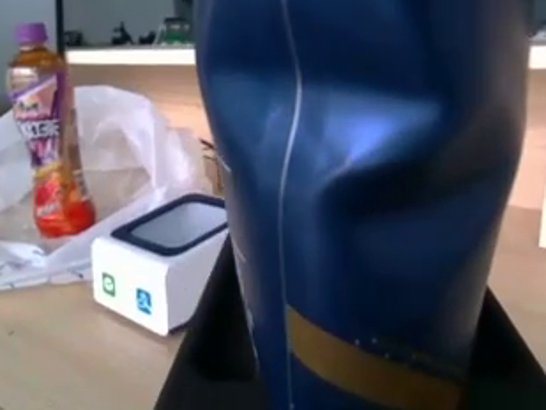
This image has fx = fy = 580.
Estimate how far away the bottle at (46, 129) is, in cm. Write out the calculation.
Actual span ≈ 5.2 cm
Endpoints: (22, 134), (74, 124)
Span in the image = √((74 - 22)² + (134 - 124)²) = 53 px
Distance from the camera = focal length · actual span / span in the image = 580 · 5.2 / 53 = 56.9 cm
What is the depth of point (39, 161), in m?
0.597
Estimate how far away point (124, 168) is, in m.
0.700
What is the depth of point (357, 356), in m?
0.061
